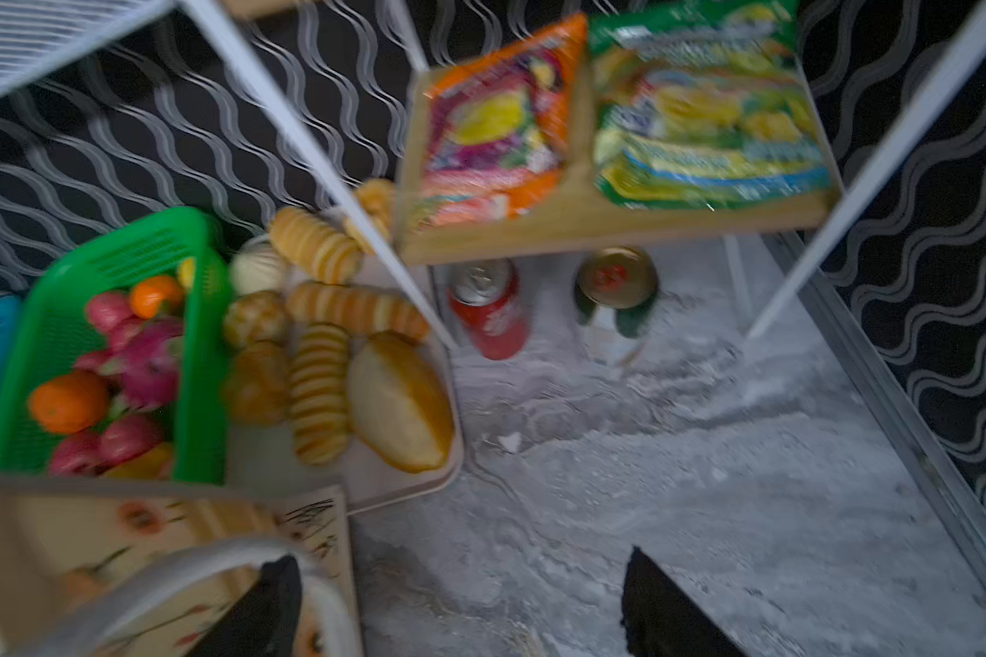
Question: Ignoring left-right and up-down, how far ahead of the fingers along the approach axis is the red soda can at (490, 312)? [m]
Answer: Approx. 0.251 m.

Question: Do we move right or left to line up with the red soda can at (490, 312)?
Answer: right

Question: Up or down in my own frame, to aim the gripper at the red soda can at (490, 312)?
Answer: Down.

